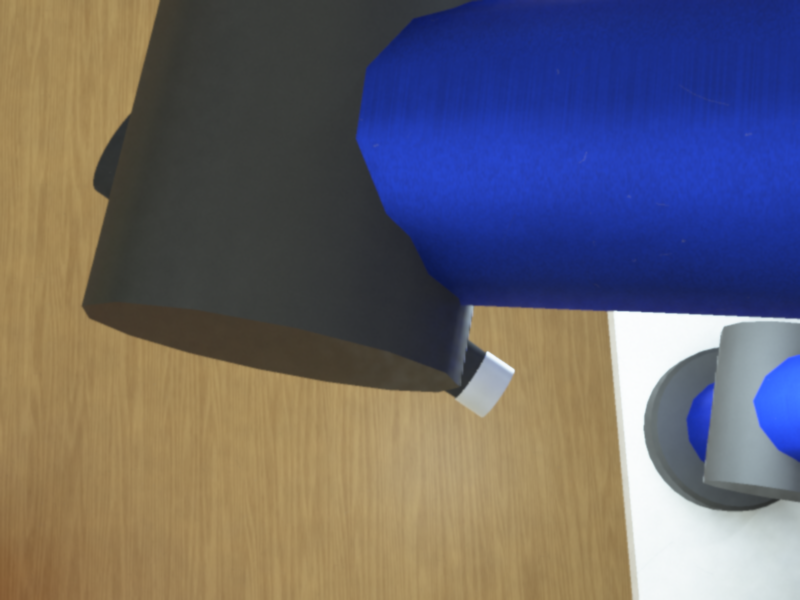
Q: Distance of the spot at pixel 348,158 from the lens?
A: Roughly 0.226 m
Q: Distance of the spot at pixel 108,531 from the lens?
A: Roughly 1.548 m
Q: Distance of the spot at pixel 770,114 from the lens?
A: Roughly 0.191 m
